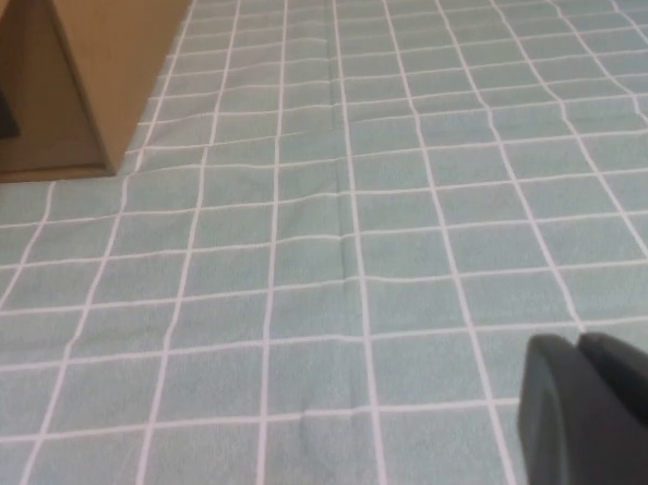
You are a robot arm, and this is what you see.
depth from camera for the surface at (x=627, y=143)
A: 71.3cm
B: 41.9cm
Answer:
B
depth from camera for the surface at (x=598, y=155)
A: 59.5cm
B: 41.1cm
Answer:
B
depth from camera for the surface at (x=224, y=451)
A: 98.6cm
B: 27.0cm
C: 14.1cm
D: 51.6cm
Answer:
B
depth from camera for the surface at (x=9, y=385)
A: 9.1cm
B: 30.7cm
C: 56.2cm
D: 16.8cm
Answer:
B
